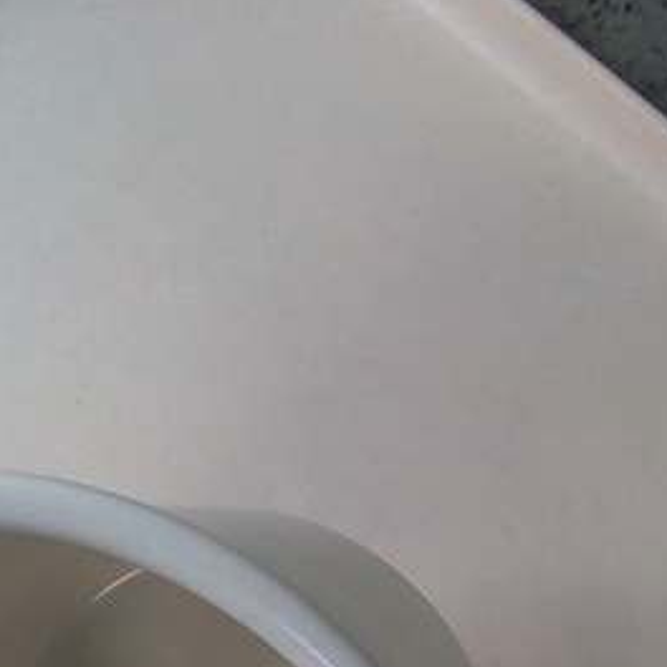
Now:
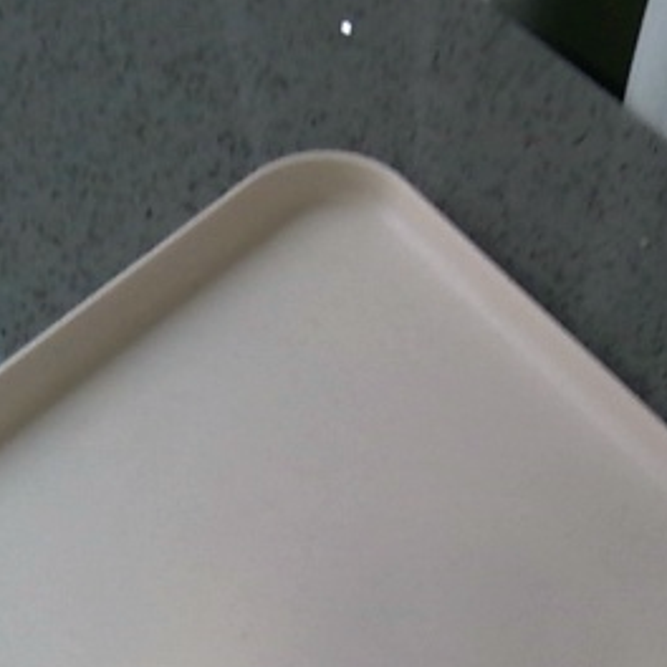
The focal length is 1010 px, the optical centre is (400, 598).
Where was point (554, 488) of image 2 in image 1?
[456, 168]
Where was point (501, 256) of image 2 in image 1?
out of view
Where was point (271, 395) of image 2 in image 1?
[77, 84]
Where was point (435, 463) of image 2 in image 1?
[300, 151]
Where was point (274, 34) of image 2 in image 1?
out of view
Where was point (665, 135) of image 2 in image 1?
out of view
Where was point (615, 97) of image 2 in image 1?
out of view
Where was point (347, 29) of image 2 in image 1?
out of view
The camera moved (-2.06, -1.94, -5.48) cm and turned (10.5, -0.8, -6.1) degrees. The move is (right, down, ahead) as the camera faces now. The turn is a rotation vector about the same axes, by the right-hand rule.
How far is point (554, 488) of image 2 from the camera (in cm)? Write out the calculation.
Match in image 1: (456, 168)
Lens distortion: small
Corrected for the turn = (456, 168) rotated by (-10.5, 0.8, 6.1) degrees = (500, 381)
Disparity in y = 381 - 488 = -107 px
Pixels from centre = 381 - 598 = -217 px
Depth = (focal length × move down - pixels from centre × move ahead) / disparity = (1010 × (-1.94) - (-217) × (-5.48)) / (-107) = (-1959.4 - 1189.16) / (-107) = -3148.56 / (-107) = 29.4 cm
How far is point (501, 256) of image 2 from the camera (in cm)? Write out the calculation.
Match in image 1: out of view, so can't triangulate
Depth by eye ≈ 30.7 cm
